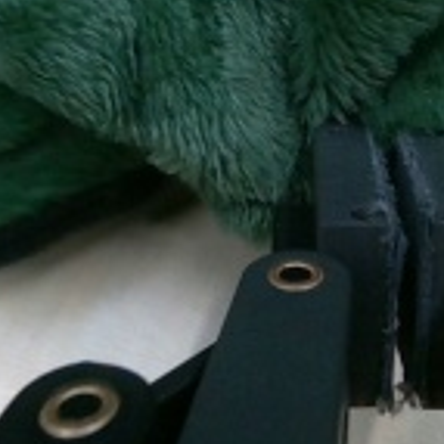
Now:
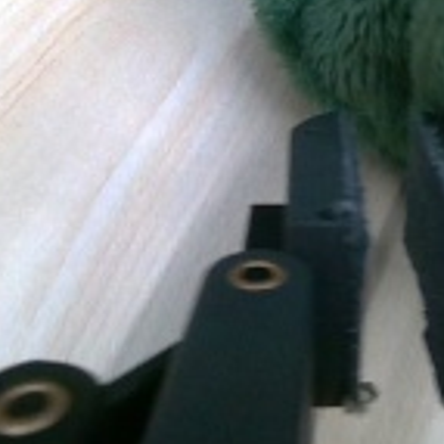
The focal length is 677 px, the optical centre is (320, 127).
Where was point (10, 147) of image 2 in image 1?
out of view
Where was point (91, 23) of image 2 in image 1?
out of view
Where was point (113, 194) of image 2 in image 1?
out of view
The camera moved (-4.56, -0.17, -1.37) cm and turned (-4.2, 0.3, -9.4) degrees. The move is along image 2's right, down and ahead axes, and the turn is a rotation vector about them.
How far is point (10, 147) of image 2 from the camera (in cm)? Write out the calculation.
Same point in image 1: out of view, so can't triangulate
Estimated depth ≈ 13.8 cm
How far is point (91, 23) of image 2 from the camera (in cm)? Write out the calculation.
Same point in image 1: out of view, so can't triangulate
Estimated depth ≈ 15.4 cm
